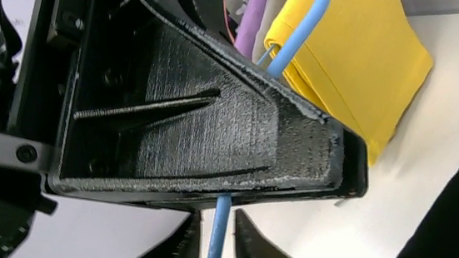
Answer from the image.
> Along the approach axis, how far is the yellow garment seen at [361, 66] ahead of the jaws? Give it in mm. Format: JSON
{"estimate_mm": 304}
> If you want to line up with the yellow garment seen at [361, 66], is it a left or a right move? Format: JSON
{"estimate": "right"}
